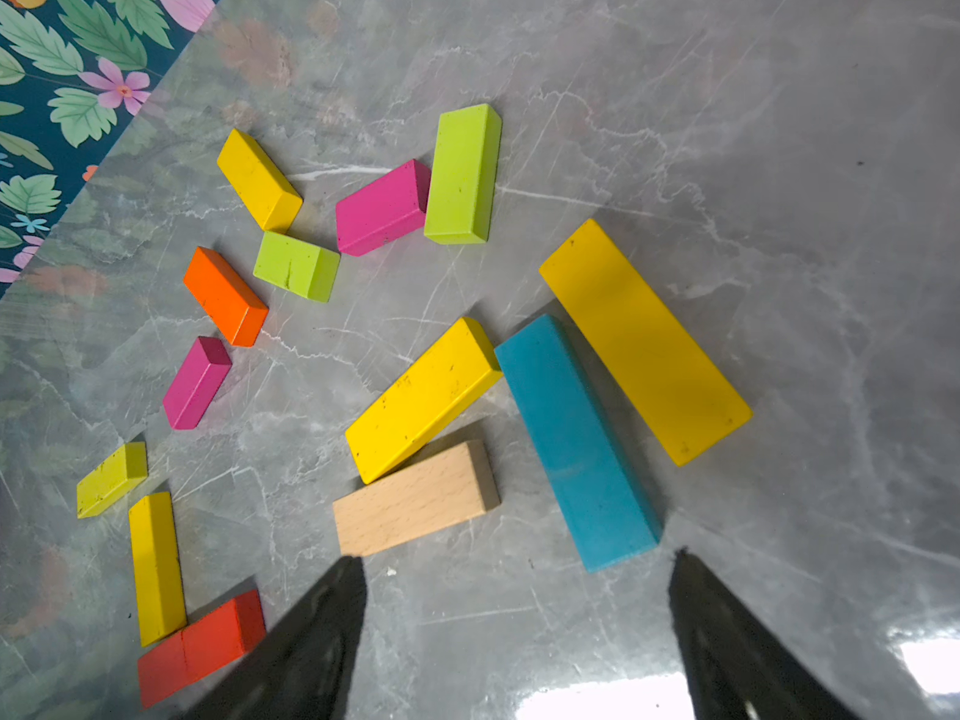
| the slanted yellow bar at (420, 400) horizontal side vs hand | Left |
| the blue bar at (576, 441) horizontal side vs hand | Right |
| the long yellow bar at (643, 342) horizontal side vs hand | Right |
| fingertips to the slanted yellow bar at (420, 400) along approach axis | 10 cm |
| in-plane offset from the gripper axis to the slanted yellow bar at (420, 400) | Left: 4 cm; down: 2 cm |
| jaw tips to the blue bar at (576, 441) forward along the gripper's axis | 6 cm |
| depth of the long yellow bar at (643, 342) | 15 cm |
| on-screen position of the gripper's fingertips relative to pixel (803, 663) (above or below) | Above |
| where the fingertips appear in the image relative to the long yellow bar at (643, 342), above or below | Below |
